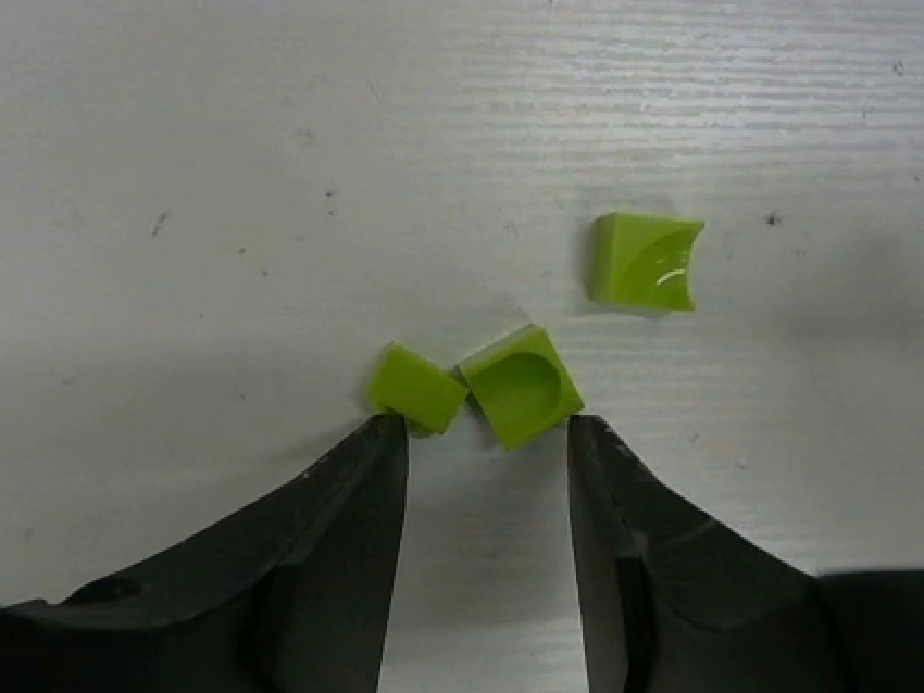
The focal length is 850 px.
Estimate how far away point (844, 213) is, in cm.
16.2
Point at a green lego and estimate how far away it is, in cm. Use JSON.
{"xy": [411, 387], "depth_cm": 14.7}
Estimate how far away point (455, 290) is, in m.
0.153
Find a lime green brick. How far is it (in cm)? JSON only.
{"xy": [640, 250], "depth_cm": 14.6}
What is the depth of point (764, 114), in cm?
15.8
